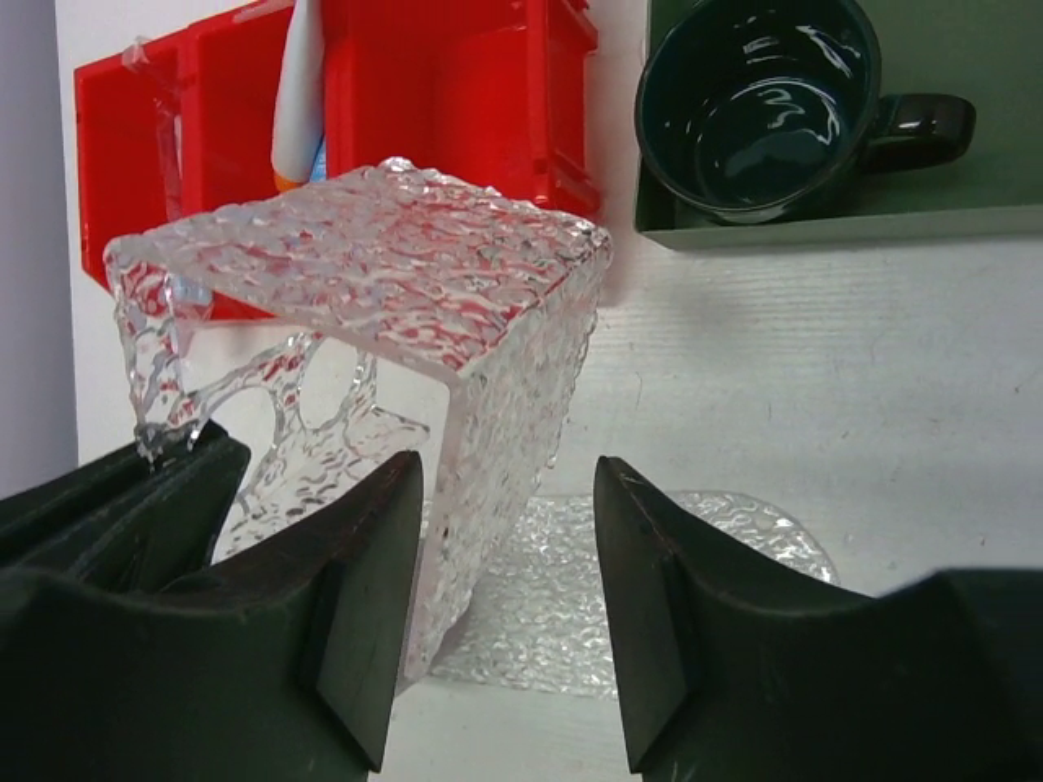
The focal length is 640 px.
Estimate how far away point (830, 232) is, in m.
0.277
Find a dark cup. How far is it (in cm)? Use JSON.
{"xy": [761, 109], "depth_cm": 30.6}
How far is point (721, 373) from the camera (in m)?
0.332
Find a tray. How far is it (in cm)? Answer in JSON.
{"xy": [975, 49], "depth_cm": 27.6}
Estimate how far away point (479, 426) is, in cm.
12.6
